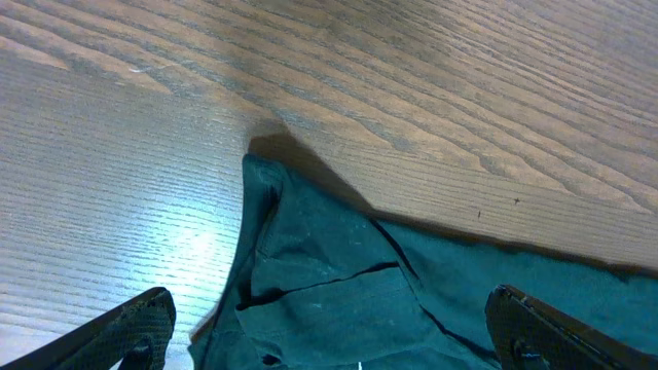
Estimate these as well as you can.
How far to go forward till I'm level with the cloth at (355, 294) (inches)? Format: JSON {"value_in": 4.7}
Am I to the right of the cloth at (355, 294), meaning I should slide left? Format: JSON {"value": false}
